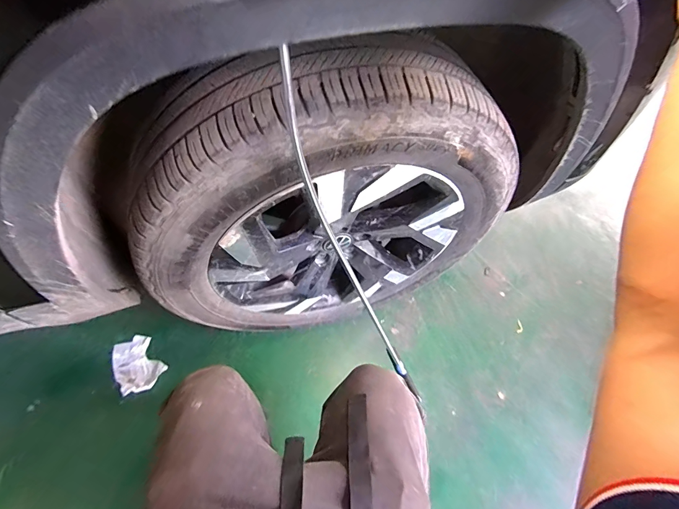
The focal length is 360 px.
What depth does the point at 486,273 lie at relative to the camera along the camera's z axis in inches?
44.17

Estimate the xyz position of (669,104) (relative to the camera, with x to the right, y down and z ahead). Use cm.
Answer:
(24.4, -11.1, 26.4)

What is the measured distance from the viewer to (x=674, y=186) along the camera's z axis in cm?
24.6

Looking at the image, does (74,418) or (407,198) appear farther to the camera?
(74,418)

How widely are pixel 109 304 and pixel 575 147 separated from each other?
89.4 centimetres

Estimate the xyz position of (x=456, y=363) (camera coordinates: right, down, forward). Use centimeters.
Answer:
(33.0, 30.9, 100.7)

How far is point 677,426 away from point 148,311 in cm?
113.4

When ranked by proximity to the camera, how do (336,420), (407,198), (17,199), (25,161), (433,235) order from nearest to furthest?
(25,161), (17,199), (336,420), (407,198), (433,235)

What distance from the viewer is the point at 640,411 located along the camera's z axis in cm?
20.5

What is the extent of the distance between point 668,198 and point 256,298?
0.692 meters

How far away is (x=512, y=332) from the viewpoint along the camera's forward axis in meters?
1.048

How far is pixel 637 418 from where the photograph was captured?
0.203 metres

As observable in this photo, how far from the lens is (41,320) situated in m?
0.614

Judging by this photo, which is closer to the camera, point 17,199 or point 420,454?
point 17,199

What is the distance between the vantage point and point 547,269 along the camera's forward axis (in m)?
1.118

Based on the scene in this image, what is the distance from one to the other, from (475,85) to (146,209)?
50.3cm

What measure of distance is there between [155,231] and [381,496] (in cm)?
49.1

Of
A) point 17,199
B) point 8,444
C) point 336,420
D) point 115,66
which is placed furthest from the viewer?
point 8,444

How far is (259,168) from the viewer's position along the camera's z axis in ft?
1.466

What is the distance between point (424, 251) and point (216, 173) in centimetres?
55.0

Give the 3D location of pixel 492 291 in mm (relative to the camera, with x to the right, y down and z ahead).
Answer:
(469, 115, 1097)

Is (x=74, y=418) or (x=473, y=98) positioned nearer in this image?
(x=473, y=98)

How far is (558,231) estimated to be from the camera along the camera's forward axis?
1208mm
